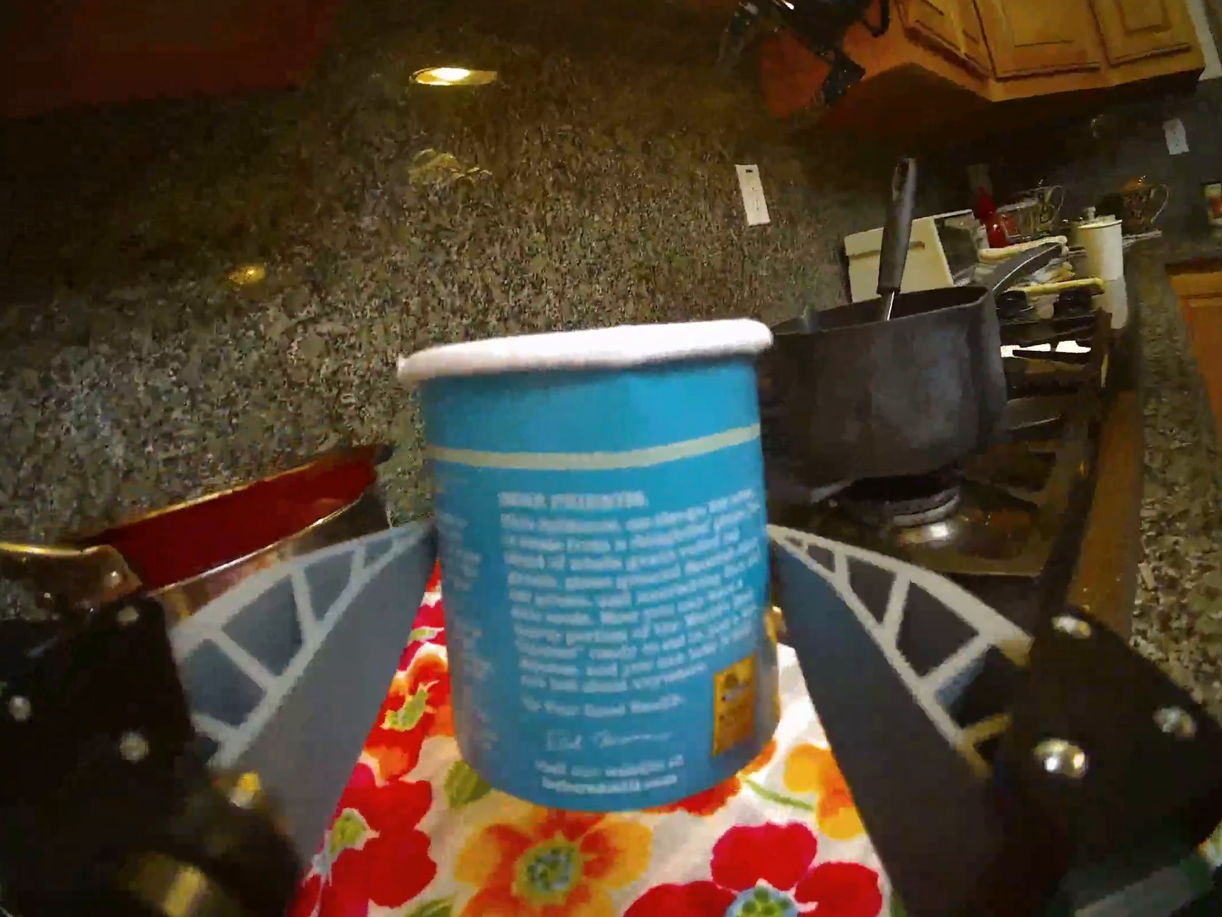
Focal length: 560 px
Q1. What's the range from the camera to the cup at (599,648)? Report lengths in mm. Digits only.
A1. 90

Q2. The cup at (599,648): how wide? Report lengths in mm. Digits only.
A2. 63

